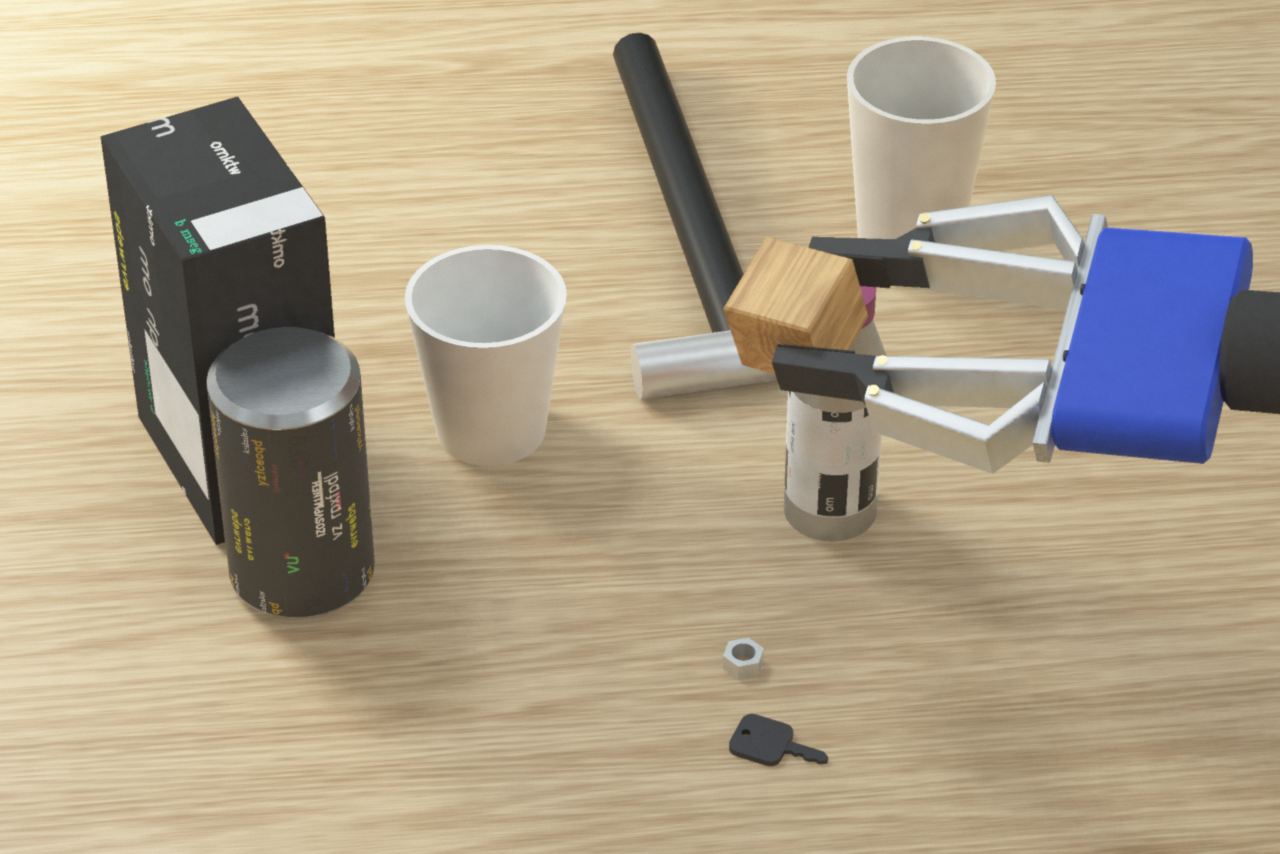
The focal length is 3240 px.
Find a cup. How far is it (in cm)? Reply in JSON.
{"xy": [915, 130], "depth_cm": 155.5}
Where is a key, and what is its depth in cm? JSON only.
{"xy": [769, 742], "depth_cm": 139.5}
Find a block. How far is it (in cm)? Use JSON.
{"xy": [794, 303], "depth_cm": 132.7}
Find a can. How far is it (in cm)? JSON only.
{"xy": [292, 471], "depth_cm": 139.1}
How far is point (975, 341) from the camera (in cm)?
160.0
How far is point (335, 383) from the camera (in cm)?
138.9
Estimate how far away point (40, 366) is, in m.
1.585
